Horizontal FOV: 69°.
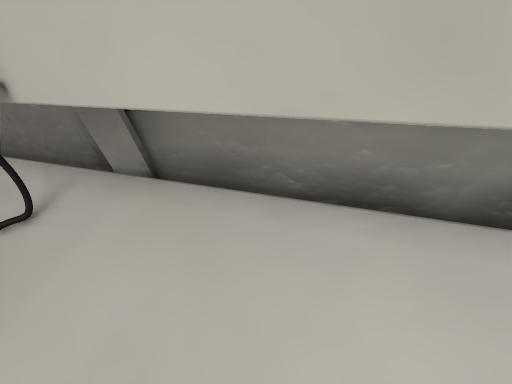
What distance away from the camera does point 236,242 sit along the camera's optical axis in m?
0.275

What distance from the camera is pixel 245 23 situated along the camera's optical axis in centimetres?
16.4

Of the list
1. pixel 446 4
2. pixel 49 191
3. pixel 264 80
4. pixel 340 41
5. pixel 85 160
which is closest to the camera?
pixel 446 4

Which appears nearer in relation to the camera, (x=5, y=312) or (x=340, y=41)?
(x=340, y=41)

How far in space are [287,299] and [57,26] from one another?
0.208m

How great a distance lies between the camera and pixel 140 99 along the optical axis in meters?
0.226

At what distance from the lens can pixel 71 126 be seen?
0.368 m

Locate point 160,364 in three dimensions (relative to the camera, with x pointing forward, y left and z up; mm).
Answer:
(221, 57, -102)

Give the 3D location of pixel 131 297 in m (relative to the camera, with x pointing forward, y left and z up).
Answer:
(0.260, 0.087, -0.073)

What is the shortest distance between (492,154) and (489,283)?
0.076 m

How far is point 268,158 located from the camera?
11.67 inches

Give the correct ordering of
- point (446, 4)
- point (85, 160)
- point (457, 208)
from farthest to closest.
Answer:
point (85, 160) → point (457, 208) → point (446, 4)

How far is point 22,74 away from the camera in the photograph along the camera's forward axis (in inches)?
9.93

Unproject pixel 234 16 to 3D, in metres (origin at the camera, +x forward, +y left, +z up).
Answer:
(0.164, 0.009, 0.077)

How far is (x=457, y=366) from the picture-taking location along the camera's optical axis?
7.42 inches

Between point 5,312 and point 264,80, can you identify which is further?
point 5,312

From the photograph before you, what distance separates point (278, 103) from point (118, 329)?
0.582 feet

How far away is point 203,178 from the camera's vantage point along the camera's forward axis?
34.8cm

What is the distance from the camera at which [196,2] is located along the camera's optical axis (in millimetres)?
166

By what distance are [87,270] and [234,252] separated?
11.6cm

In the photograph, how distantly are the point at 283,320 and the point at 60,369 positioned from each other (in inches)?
5.61

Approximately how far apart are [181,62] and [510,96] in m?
0.149

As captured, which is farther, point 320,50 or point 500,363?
point 500,363
